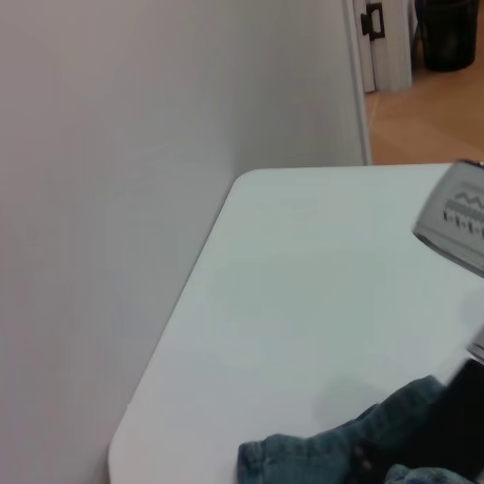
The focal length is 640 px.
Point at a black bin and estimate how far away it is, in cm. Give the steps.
Pixel: (447, 21)
Edges: (421, 35), (476, 35)
Size in pixels = 476 − 421 = 55 px
Real size ≈ 17.5 cm
Depth = focal length × real size / size in pixels = 640 × 17.5 / 55 = 203.6 cm
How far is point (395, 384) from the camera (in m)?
0.508
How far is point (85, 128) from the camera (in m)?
0.486
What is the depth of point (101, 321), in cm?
51.3
